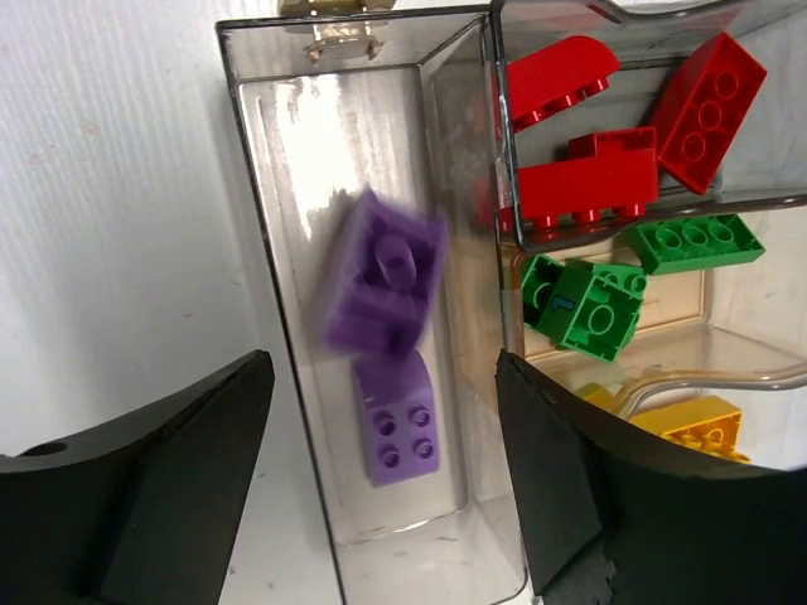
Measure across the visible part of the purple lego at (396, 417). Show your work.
Real span ≈ 3.2 cm
Opposite edges: (362, 423), (434, 412)
Span in pixels = √((434 - 362)² + (423 - 412)²) = 73 px
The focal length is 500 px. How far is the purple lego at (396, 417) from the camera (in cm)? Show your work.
Depth = focal length × real span / span in pixels = 500 × 3.2 / 73 = 21.9 cm
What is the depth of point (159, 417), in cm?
9.2
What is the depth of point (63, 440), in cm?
8.2
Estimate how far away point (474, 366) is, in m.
0.226
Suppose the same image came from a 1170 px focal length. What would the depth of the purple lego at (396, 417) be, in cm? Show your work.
Depth = focal length × real span / span in pixels = 1170 × 3.2 / 73 = 51.3 cm
